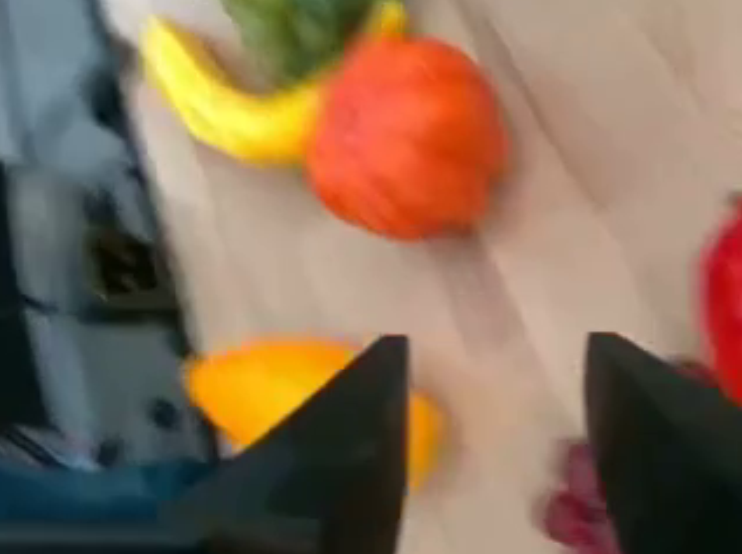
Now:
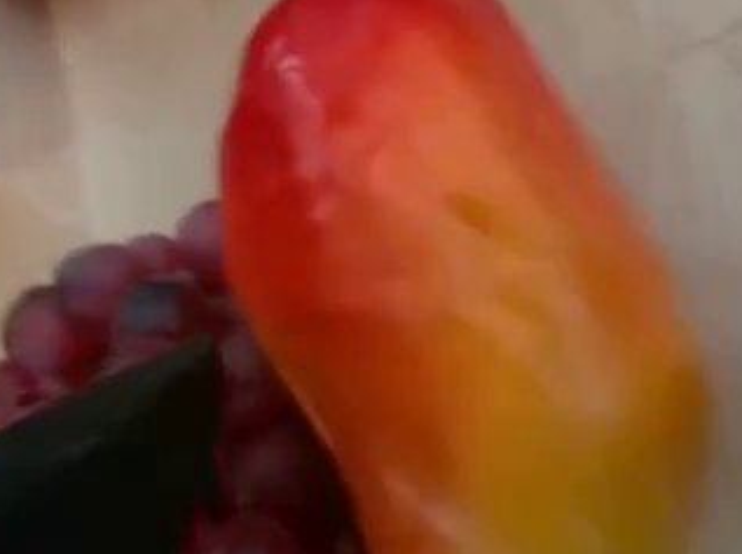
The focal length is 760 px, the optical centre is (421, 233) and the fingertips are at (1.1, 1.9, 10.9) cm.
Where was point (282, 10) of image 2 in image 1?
[725, 245]
